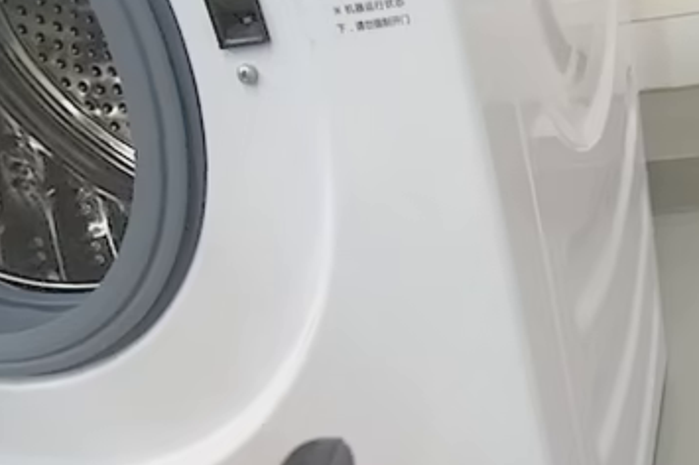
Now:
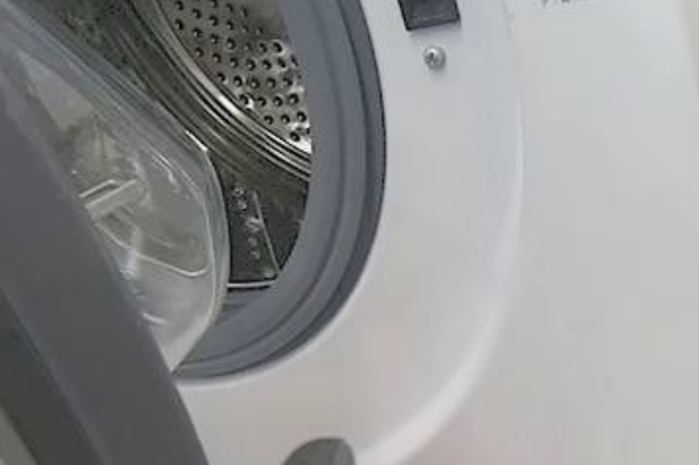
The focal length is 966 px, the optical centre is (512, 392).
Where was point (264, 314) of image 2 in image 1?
[90, 314]
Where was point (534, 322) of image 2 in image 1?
[347, 322]
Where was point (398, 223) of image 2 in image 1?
[218, 230]
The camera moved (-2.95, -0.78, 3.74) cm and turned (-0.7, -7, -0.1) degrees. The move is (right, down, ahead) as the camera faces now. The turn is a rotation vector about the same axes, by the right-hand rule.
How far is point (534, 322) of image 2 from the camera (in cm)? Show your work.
In image 1: (347, 322)
Lens distortion: small
Without the rotation = (347, 322) rotated by (0.7, 7, 0.1) degrees = (467, 311)
Shift in x = 467 − 534 = -67 px
Pixels from centre = 467 − 512 = -45 px
Depth = (focal length × move right − pixels from centre × move ahead) / shift = (966 × (-2.95) − (-45) × 3.74) / (-67) = (-2849.7 − (-168.3)) / (-67) = -2681.4 / (-67) = 40.0 cm
